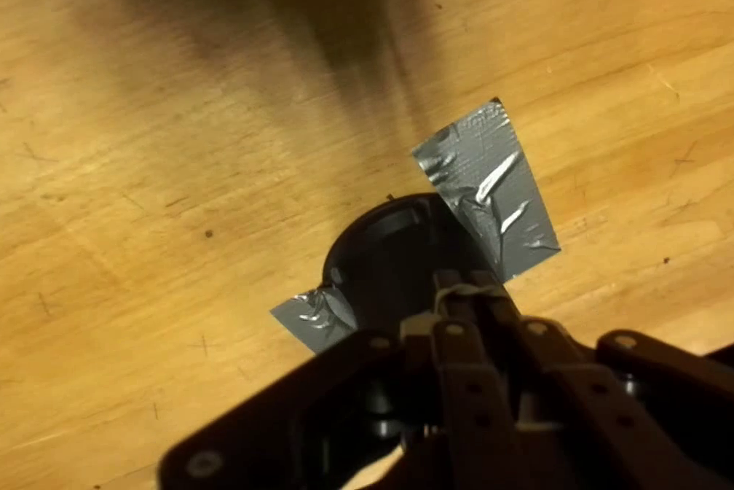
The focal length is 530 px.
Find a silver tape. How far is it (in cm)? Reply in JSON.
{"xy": [470, 159], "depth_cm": 27.3}
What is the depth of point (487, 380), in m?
0.100
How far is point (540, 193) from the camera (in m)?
0.298
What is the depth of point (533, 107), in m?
0.263
